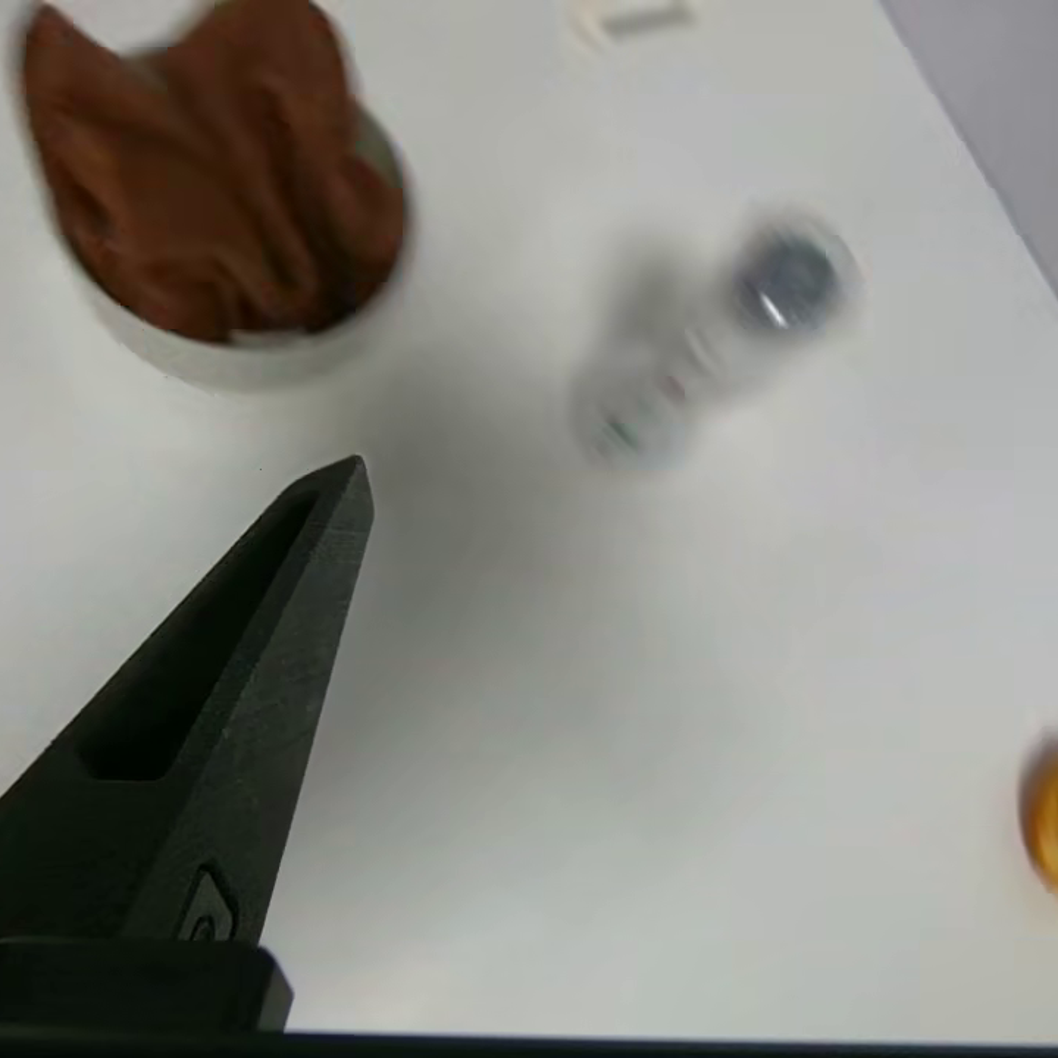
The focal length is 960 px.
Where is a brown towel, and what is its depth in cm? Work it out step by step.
Position in the image: (229, 222)
Edges: (42, 175), (370, 167)
Apparent span = sqrt((370 - 42)**2 + (175 - 167)**2) = 328 px
True span ~ 9.2 cm
Distance from the camera = focal length * true span / apparent span = 960 * 9.2 / 328 = 26.9 cm
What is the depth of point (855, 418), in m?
0.484
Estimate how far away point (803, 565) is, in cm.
44.7
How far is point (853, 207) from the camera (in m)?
0.524
